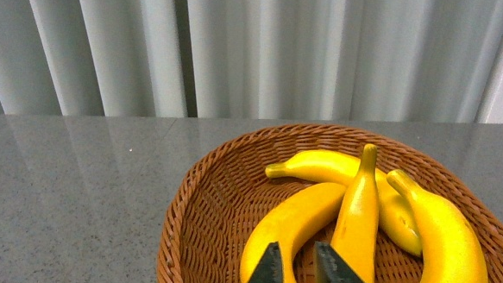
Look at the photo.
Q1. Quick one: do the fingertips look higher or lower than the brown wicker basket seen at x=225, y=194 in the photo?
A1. lower

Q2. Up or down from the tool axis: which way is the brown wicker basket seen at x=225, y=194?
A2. down

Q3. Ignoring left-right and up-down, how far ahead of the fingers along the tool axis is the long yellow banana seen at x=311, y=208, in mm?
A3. 172 mm

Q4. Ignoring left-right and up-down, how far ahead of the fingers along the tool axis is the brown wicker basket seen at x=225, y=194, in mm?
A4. 220 mm

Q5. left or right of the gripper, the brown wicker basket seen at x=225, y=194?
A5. left

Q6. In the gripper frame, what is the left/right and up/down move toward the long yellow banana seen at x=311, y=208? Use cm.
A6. right 3.9 cm, down 10.9 cm

